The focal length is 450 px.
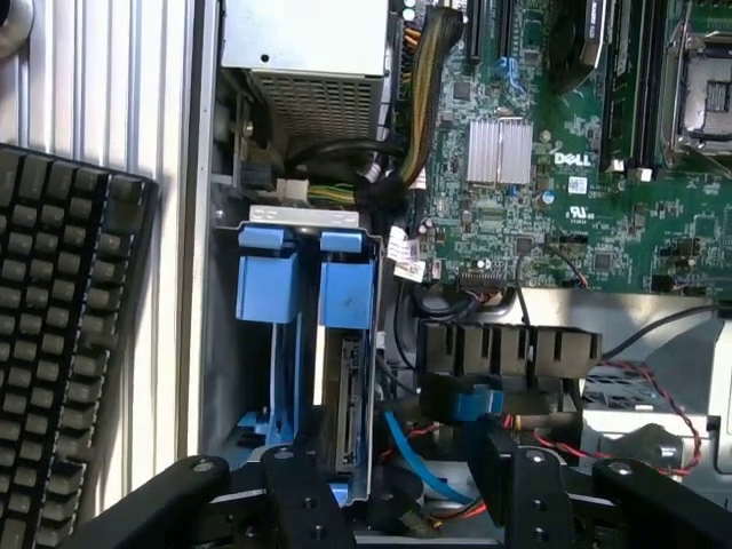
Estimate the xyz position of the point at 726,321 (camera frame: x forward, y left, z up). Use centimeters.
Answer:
(24.6, -20.0, -2.3)

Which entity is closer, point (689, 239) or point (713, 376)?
point (713, 376)

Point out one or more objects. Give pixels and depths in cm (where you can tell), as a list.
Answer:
- blue cable (410, 454)
- disk (347, 343): 19.4 cm

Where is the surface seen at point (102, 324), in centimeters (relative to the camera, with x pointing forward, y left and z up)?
(31.0, 18.3, -3.1)

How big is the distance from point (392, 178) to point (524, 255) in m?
0.120

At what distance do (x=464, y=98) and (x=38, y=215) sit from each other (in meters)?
0.308

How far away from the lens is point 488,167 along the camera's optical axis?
311 millimetres

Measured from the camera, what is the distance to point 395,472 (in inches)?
8.59

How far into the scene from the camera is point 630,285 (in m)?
0.326

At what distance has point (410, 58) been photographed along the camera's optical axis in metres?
0.288

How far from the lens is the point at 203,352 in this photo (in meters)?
0.174

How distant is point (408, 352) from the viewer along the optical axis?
1.073 feet

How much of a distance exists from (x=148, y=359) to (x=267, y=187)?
8.59 inches

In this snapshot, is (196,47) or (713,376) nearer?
(713,376)

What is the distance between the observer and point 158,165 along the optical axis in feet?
1.117

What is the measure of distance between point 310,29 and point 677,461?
0.230m

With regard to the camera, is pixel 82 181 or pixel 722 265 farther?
pixel 722 265

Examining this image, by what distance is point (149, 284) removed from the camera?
1.127 ft
